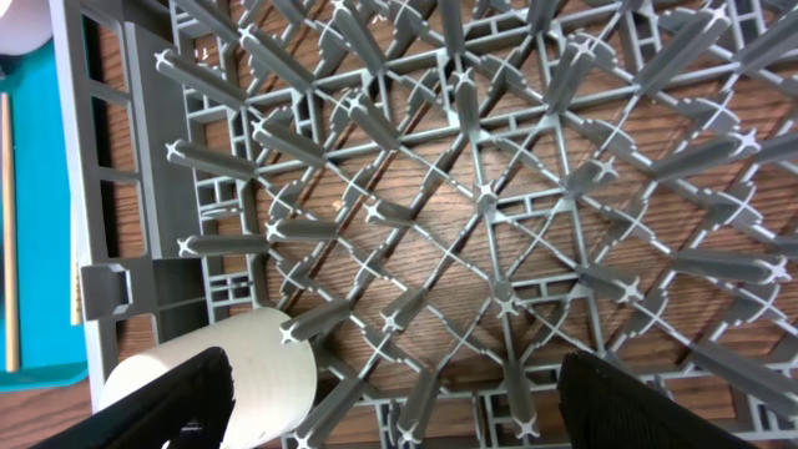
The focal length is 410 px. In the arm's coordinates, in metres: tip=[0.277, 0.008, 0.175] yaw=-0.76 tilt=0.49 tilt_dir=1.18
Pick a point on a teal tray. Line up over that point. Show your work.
Teal tray: at (54, 366)
Spot straight below the gripper: (447, 282)
Error right in the image ≈ -0.331 m
Error up in the image ≈ -0.080 m
Image right, in the arm's axes = (cos(yaw), sin(yaw)) = (cos(-0.76), sin(-0.76)) = (0.725, -0.689)
Image up, in the arm's axes = (-sin(yaw), cos(yaw)) = (0.689, 0.725)
Move = error right × image right + error up × image up = -0.331 × (0.725, -0.689) + (-0.080) × (0.689, 0.725) = (-0.295, 0.170) m
Target = tip + move = (0.277, 0.008) + (-0.295, 0.170) = (-0.018, 0.178) m
Distance to move = √((-0.295)² + 0.170²) = 0.340 m
Lined up before moving (within 0.02 m)? 0.340 ≥ 0.02, so no
